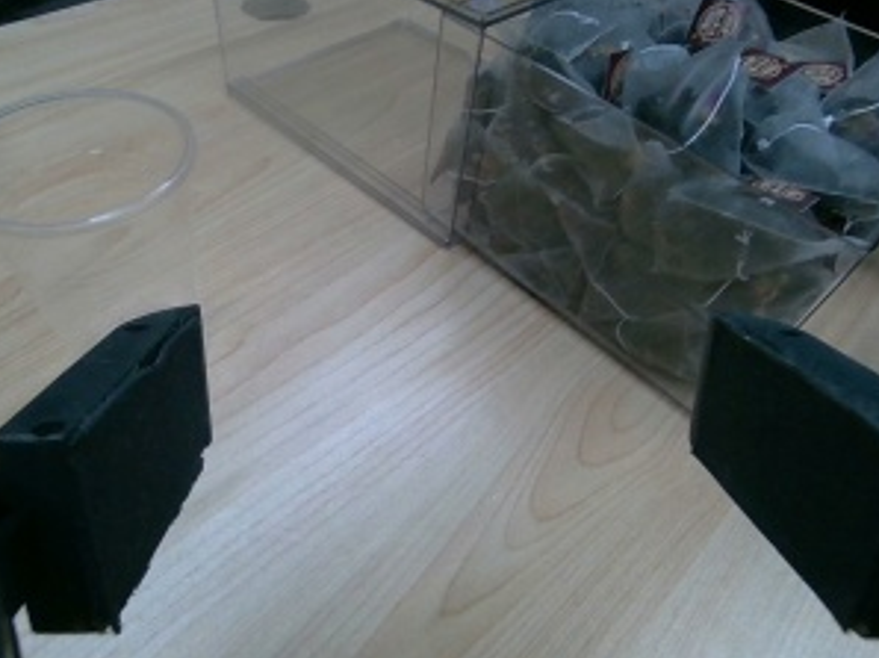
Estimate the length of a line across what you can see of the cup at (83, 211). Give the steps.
Actual size: about 5.4 cm
Edge pixels: (1, 246), (189, 167)
Size in the image = sqrt((189 - 1)^2 + (246 - 167)^2) = 204 px
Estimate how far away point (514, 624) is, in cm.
19.5
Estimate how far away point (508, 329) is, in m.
0.274
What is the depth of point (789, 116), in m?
0.221
